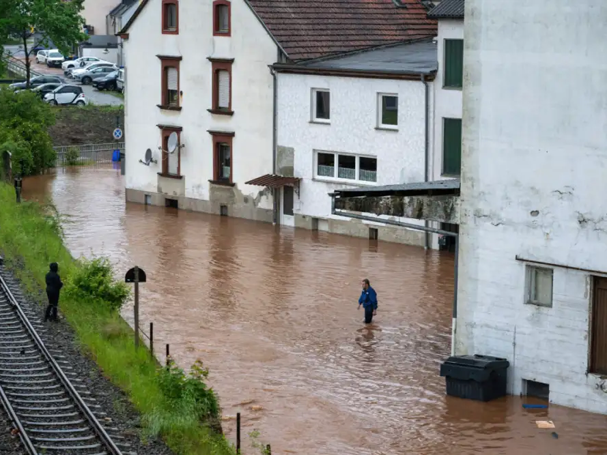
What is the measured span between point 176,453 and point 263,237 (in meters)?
22.3

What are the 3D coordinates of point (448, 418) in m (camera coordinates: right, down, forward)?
(2.49, 3.29, 21.20)

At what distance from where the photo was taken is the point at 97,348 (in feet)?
75.7

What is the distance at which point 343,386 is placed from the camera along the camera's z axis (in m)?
23.0

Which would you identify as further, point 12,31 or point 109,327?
point 12,31

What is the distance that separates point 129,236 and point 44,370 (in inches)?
715

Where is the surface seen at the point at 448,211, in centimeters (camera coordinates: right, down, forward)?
(278, -31, 2361)

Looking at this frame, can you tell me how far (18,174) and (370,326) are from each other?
26.3m

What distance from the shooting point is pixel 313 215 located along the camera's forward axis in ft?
134

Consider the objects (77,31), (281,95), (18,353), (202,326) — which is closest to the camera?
(18,353)

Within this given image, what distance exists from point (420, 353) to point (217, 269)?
10.5 metres

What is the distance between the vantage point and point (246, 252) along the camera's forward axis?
123 feet

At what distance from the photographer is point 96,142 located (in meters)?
62.3

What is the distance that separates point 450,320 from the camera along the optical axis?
28374 mm

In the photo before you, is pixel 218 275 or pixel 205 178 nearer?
pixel 218 275

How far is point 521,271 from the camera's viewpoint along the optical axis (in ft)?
71.4

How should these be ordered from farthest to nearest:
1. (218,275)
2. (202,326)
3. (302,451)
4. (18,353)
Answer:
(218,275) > (202,326) > (18,353) > (302,451)

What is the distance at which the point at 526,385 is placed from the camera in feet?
72.2

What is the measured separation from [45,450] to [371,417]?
6050 millimetres

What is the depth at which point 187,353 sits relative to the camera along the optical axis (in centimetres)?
2549

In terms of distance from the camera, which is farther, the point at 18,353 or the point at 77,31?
the point at 77,31

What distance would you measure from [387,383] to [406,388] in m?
0.49

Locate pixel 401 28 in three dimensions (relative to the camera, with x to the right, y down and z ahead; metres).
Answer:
(3.63, -7.38, 45.72)
